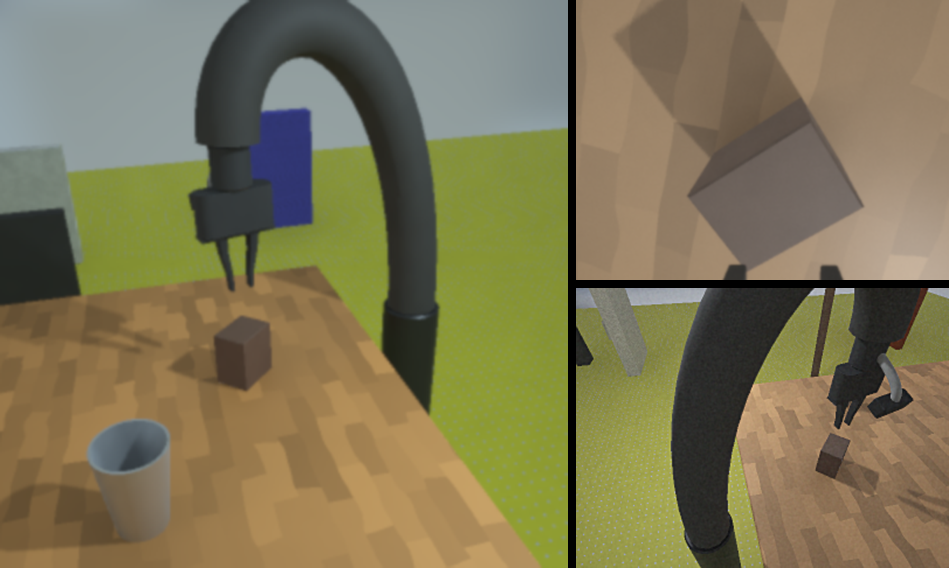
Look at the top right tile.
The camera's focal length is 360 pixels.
the block at column 774, row 187 depth (from camera) - 159 mm
the surface at column 641, row 116 depth (from camera) - 231 mm
the surface at column 825, row 244 depth (from camera) - 246 mm
